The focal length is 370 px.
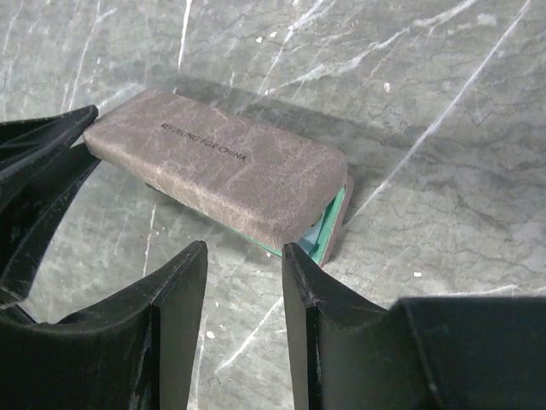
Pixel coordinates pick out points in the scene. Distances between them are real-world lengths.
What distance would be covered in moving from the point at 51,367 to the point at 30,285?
0.211 metres

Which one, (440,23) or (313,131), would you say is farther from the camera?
(313,131)

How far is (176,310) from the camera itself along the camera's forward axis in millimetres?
92

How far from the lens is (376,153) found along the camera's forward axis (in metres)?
0.219

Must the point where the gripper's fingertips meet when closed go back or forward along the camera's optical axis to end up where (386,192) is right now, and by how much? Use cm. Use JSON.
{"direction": "forward", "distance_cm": 7.0}

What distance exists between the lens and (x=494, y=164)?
0.190 m

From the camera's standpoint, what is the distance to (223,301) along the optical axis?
0.290m

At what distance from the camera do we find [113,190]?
34.1cm

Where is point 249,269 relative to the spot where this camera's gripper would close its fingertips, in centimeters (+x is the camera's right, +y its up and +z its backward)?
(-0.6, -3.0, -12.5)

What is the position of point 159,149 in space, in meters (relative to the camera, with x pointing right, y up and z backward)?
(-0.065, 0.032, -0.209)

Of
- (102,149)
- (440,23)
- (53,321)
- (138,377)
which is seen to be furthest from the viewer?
(53,321)

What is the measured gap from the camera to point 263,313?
0.893 feet

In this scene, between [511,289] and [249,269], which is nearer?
[511,289]

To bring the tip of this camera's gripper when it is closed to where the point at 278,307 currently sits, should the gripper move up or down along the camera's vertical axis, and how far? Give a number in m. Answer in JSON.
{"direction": "down", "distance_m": 0.055}

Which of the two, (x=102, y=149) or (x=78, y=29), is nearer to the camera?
(x=102, y=149)

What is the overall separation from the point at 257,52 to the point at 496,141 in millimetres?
154

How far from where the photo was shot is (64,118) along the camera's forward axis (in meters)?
0.235

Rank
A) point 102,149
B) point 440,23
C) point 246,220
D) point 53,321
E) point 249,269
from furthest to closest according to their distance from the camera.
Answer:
1. point 53,321
2. point 249,269
3. point 102,149
4. point 440,23
5. point 246,220

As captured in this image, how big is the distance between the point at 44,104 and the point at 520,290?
443 mm

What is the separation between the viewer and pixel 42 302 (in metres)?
0.434

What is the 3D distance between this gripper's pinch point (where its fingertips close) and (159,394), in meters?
0.076

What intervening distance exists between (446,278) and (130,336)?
0.190 m

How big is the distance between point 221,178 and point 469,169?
0.129m

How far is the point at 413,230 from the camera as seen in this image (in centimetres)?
21.3

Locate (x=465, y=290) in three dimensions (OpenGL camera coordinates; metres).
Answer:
(0.104, -0.046, -0.204)

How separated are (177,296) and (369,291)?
0.162 m

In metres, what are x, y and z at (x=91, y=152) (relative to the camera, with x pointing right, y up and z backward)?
(-0.118, 0.034, -0.235)
